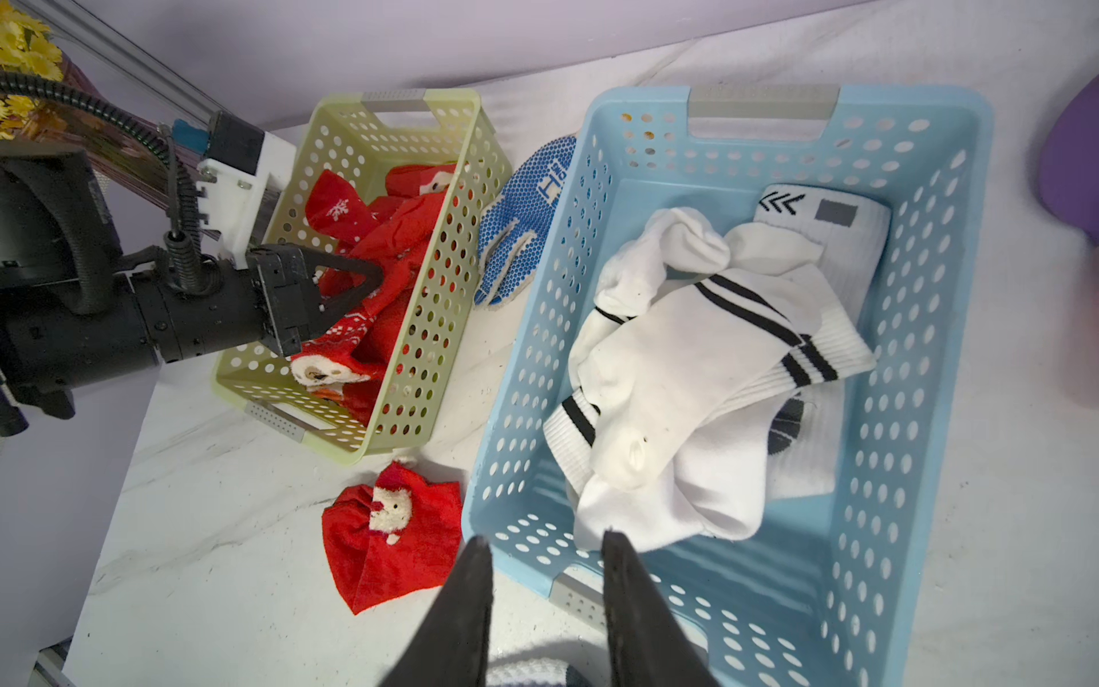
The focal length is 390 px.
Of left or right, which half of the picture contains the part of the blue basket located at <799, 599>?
right
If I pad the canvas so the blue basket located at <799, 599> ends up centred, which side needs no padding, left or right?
left
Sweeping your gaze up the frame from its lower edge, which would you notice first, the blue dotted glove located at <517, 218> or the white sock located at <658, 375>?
the white sock
